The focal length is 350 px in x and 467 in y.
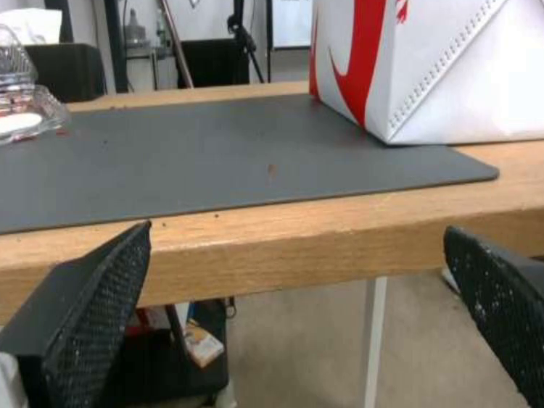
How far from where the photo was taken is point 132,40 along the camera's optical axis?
179.3cm

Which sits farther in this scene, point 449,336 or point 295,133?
point 449,336

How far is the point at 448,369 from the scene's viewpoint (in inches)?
47.58

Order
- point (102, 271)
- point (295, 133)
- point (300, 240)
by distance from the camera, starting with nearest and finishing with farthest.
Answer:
point (102, 271)
point (300, 240)
point (295, 133)

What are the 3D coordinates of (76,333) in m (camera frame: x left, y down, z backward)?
(0.042, 0.021, -0.075)

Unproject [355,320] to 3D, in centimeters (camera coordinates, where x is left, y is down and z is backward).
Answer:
(-34.5, 36.4, -144.7)

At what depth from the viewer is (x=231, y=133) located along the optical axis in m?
0.345

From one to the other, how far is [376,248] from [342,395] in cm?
109.2

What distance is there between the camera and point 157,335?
4.174ft

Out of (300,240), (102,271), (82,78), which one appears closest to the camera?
(102,271)

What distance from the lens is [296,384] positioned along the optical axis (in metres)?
1.178

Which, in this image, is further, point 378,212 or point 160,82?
point 160,82

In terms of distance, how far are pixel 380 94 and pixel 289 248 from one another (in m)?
0.154

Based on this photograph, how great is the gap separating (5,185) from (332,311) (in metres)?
1.374

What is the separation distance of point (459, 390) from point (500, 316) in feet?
4.115

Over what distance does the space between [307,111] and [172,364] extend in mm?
961

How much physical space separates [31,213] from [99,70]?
0.615m

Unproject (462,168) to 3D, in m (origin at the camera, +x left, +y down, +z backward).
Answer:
(-0.116, -0.016, -0.216)

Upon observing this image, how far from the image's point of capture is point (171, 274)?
0.514 ft

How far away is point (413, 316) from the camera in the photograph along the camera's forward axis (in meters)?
1.440

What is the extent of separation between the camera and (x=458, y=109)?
26.1cm

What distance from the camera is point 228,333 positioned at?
1.383 m

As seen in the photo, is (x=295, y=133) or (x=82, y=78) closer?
(x=295, y=133)
